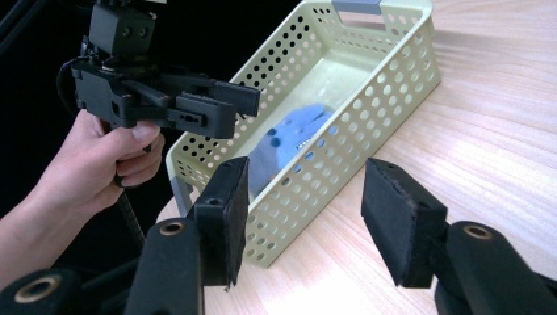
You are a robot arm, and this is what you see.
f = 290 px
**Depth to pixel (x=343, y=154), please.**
~26.5 cm.

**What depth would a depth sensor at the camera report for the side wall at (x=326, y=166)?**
~26.0 cm.

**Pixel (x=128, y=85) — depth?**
~20.2 cm.

